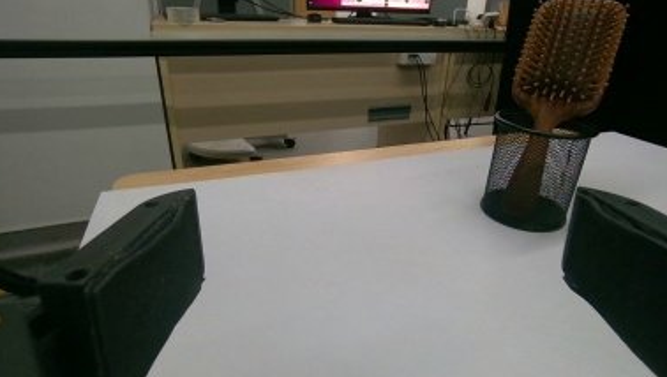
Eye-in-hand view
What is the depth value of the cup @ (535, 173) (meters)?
0.340 m
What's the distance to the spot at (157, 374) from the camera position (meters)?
0.216 m
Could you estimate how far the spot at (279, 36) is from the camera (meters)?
1.352 m
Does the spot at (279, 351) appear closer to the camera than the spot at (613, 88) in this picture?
yes
